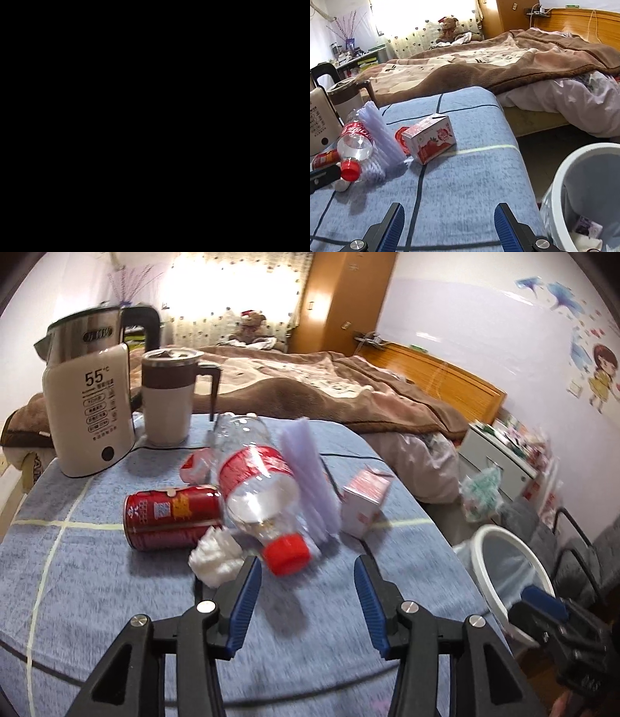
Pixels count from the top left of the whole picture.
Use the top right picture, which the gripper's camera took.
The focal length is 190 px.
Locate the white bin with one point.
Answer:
(615,156)

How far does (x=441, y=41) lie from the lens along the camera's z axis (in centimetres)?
253.0

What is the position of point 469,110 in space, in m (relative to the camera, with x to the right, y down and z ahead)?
(0.011, -0.034, 0.417)

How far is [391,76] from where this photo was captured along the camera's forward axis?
1.244 meters

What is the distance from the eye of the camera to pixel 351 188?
0.844 ft

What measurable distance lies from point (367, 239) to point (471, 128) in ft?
0.945

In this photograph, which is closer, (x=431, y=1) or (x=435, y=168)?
(x=435, y=168)

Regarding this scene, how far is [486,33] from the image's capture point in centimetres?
254.4

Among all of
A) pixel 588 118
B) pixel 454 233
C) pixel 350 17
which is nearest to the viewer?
pixel 454 233

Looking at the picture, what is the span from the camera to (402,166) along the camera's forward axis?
286mm

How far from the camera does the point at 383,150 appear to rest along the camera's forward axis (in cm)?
27.1

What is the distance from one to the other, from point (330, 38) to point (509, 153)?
2.981 m

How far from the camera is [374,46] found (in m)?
2.418

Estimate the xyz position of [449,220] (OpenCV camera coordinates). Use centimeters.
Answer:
(-1.6, 10.4, 19.0)

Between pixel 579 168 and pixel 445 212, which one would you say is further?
pixel 579 168

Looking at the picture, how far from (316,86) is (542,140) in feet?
3.739

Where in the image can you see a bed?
(510, 63)

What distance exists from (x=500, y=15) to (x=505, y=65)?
1.346 metres

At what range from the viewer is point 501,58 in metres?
1.080
